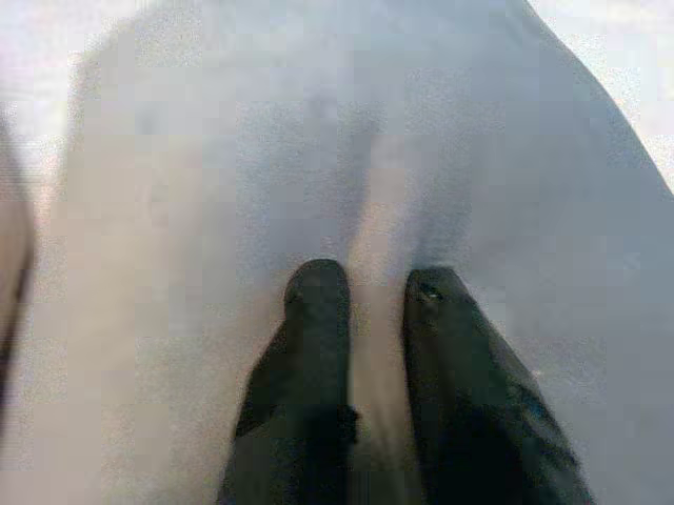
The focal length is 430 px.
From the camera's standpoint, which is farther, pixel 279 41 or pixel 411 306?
pixel 279 41

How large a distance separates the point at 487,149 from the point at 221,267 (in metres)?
0.069

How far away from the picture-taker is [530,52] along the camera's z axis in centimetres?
11.7

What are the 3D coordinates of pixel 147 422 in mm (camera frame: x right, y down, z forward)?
(-38, 33, 86)

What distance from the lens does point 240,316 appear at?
9.7 cm

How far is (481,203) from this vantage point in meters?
0.102

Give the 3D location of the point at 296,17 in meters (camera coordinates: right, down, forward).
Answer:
(-0.012, -0.061, 0.110)

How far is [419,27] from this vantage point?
10.9cm

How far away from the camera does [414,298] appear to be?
0.088 meters

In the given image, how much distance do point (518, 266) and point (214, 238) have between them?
71 mm

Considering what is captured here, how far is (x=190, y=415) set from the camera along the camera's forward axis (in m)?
0.086

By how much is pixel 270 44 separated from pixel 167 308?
0.230ft

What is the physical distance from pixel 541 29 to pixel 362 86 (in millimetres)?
59

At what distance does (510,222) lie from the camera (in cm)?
10.2

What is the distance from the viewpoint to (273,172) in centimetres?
10.5

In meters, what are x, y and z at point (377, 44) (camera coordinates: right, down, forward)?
(0.009, -0.052, 0.107)

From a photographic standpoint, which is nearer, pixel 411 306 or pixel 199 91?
pixel 411 306

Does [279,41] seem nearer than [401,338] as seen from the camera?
No

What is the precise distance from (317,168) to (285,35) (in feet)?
0.121

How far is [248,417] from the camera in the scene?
62 millimetres

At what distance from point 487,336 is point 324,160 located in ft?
0.185
